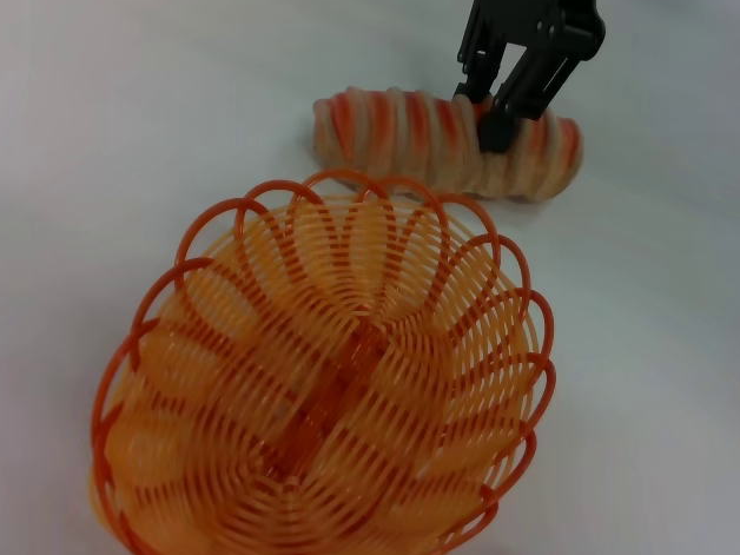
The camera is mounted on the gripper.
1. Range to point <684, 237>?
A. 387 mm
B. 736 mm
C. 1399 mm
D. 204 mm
A
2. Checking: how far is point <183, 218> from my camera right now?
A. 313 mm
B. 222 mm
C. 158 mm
A
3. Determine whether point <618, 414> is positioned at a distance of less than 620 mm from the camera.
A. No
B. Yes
B
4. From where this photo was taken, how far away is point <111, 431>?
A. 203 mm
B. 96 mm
A
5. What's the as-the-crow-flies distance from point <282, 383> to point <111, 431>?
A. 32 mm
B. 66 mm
B
